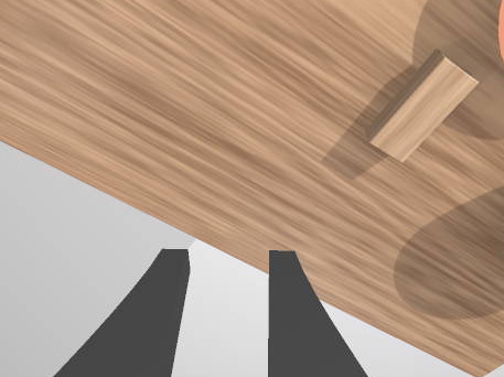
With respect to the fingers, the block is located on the right.
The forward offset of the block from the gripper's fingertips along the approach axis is 18.5 centimeters.
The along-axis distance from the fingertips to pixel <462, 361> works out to 20.1 centimeters.
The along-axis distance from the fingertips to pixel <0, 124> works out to 20.1 centimeters.
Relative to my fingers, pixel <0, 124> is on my left.
